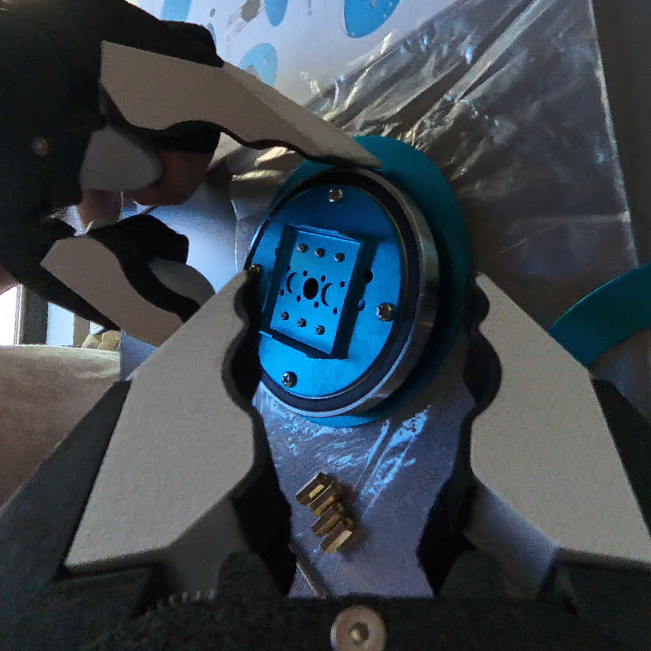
Depth-wise, which is further back, the assembly at [354, 343] or point [83, 174]? Format: JSON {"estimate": "point [83, 174]"}
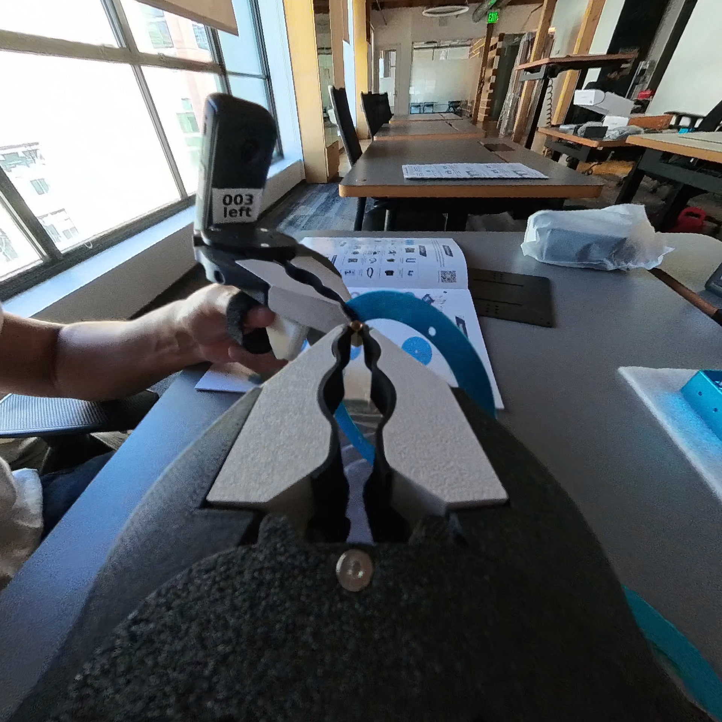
Depth-wise, which is further back, point [96, 44] or the wrapped package at [590, 242]? Format: JSON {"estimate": "point [96, 44]"}
